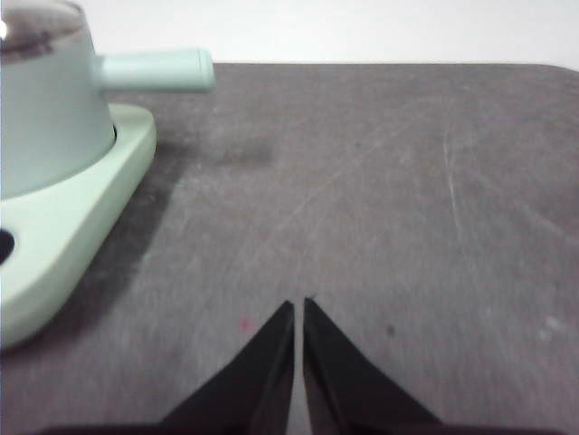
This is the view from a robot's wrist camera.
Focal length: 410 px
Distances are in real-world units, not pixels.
What is the distance between the point at (333, 230) and the point at (132, 381), measured point to point?
Approximately 0.178 metres.
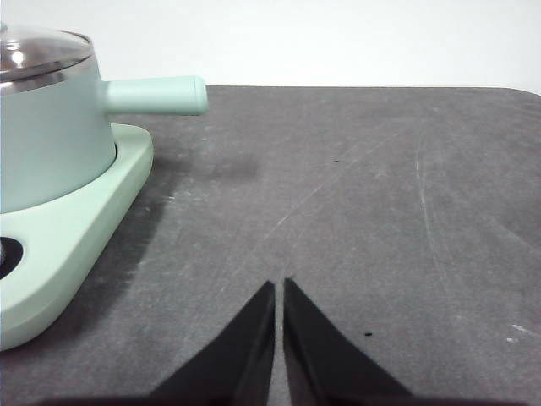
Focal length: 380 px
What is the distance between the point at (134, 96) and the point at (435, 375), measured point to point?
Approximately 0.287 metres.
